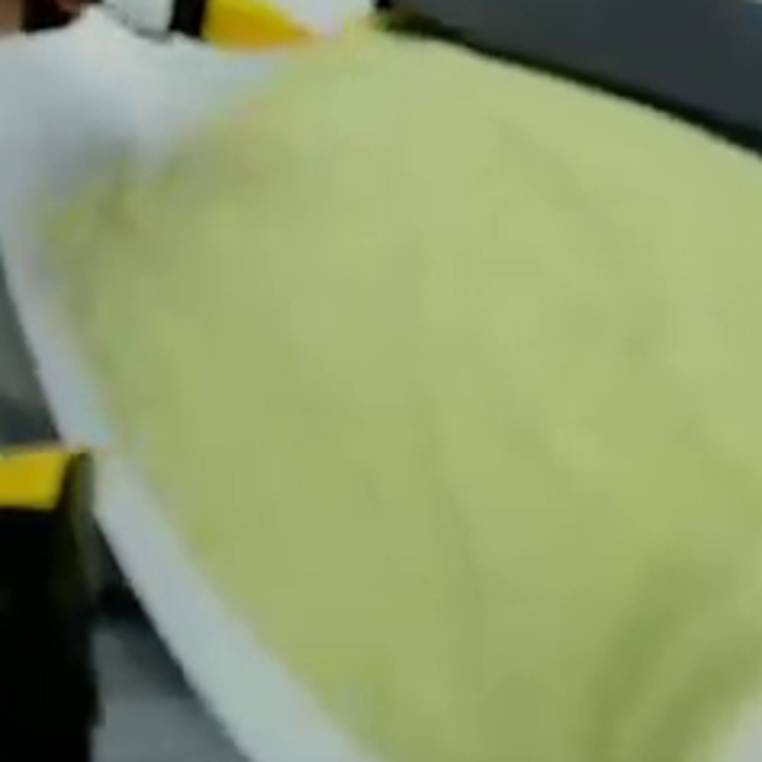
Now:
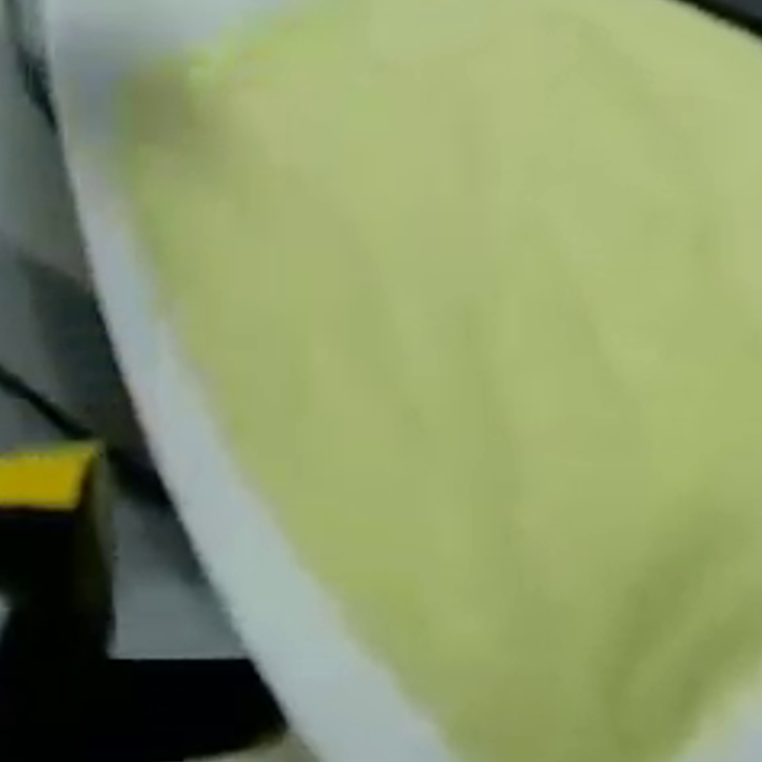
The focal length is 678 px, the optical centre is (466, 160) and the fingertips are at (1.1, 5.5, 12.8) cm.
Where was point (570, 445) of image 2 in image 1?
[521, 533]
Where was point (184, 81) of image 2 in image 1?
[123, 204]
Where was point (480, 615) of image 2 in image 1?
[455, 697]
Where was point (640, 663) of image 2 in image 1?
[618, 729]
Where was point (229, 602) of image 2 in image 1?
[211, 700]
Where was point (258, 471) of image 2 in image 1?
[227, 579]
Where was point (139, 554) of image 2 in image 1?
[122, 672]
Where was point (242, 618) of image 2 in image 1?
[224, 711]
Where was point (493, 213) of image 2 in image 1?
[425, 318]
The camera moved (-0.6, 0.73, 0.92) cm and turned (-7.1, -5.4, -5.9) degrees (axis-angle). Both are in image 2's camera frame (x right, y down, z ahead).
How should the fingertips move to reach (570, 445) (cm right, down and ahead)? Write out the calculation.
In image 1: (521, 533)
Lens distortion: too large to triangulate
Estimated depth ≈ 16.2 cm
Right of the camera ≈ 2.7 cm
Down from the camera ≈ 7.3 cm
From the fingertips = (right, down, depth) - fingertips = (2.7, 7.3, 16.2) - (1.1, 5.5, 12.8) = (1.6, 1.8, 3.4) cm
Between the fingers? no
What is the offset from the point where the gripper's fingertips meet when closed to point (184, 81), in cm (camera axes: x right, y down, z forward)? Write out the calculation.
In image 1: (123, 204)
Lens distortion: too large to triangulate
Estimated depth ≈ 32.3 cm
Right of the camera ≈ -14.4 cm
Down from the camera ≈ -4.0 cm
From the fingertips = (right, down, depth) - fingertips = (-14.4, -4.0, 32.3) - (1.1, 5.5, 12.8) = (-15.5, -9.5, 19.5) cm
Between the fingers? no
